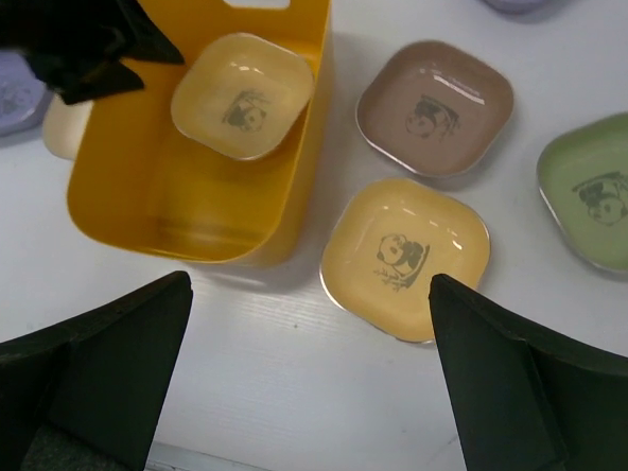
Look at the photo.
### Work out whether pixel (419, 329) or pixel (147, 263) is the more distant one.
pixel (147, 263)

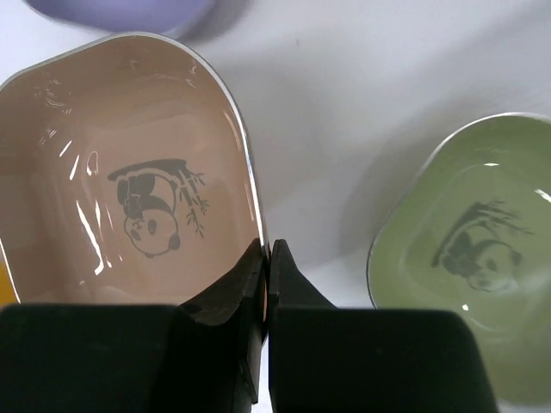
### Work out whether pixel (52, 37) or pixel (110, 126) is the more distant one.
pixel (52, 37)

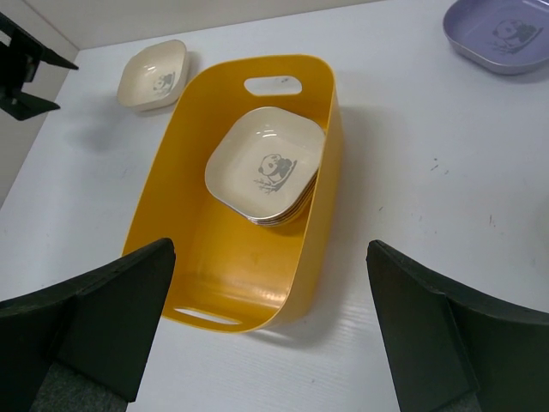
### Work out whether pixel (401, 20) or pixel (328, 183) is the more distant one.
pixel (401, 20)

